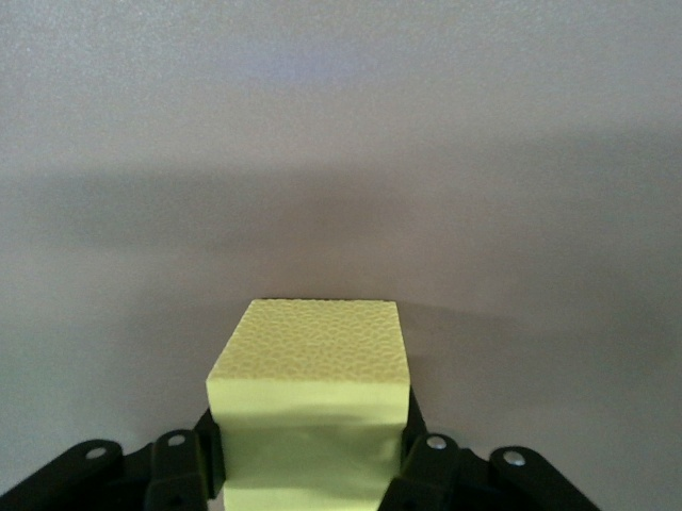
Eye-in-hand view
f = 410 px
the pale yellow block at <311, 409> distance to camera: 12 cm.
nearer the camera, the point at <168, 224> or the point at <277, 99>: The point at <277, 99>.
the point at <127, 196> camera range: 16 cm.
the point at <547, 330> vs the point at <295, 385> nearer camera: The point at <295, 385>.
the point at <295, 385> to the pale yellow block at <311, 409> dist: 1 cm.
